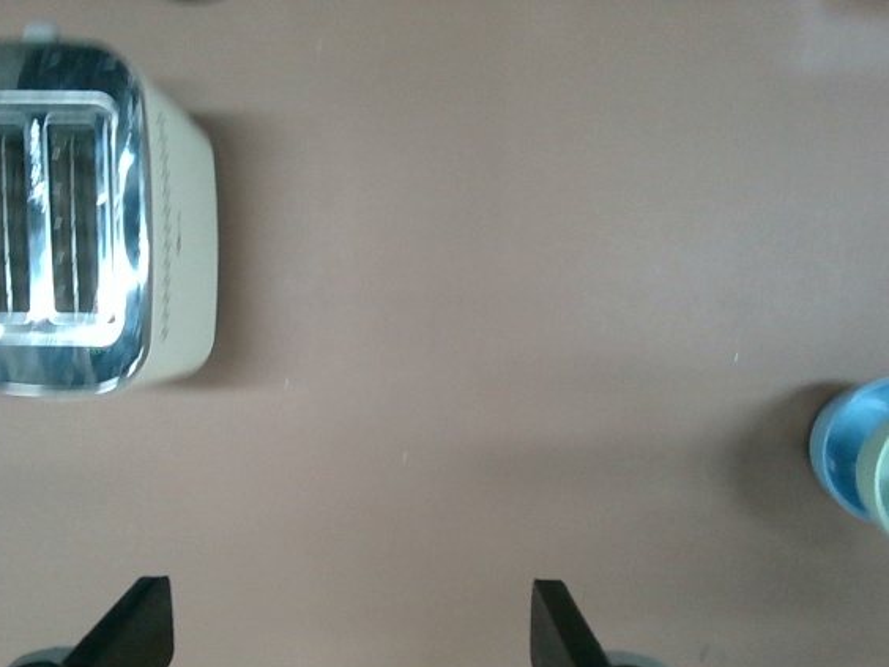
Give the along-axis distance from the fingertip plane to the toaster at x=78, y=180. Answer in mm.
317
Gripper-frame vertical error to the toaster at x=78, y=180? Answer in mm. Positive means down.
-192
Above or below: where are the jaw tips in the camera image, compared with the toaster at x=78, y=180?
below
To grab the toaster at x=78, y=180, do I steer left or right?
left
